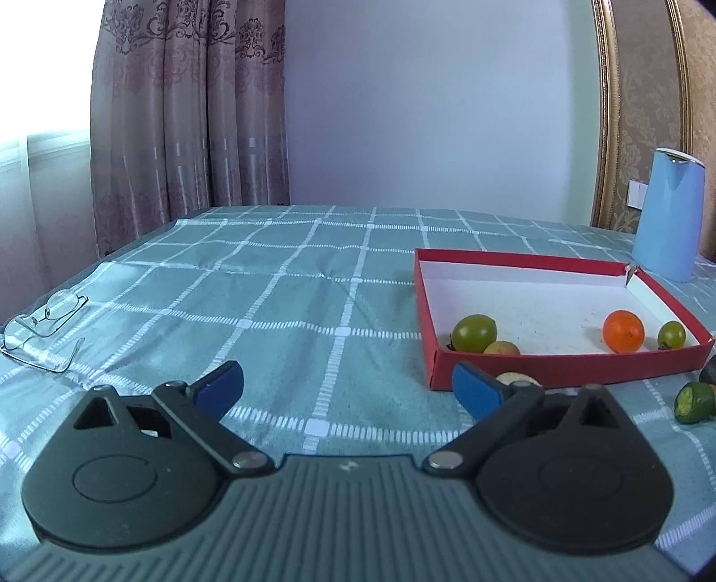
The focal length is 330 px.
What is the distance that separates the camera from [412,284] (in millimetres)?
359

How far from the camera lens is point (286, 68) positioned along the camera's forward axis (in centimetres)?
117.2

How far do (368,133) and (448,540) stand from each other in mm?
1295

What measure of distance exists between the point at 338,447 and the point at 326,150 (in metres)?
1.27

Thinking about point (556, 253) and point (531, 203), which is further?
point (531, 203)

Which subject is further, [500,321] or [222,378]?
[500,321]

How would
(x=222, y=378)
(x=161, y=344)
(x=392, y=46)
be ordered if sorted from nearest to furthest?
(x=222, y=378)
(x=161, y=344)
(x=392, y=46)

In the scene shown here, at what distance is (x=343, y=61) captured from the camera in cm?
108.9

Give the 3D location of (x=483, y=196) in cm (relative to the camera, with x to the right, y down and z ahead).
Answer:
(48.1, -31.7, 110.9)

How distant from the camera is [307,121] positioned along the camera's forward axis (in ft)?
4.08

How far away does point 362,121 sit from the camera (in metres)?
1.17

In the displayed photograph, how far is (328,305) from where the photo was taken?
1.038 ft

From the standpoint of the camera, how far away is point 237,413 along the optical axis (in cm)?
18.7

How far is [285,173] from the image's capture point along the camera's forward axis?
1.36 metres

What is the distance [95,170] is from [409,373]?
815 mm

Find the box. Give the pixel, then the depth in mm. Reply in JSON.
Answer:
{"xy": [560, 365], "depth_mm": 185}

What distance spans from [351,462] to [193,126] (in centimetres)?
102.1

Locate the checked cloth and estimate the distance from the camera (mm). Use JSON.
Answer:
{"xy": [291, 291], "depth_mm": 340}

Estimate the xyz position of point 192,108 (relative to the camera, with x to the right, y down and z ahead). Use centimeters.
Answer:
(-45.5, -51.0, 79.2)

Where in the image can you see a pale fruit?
(516,377)
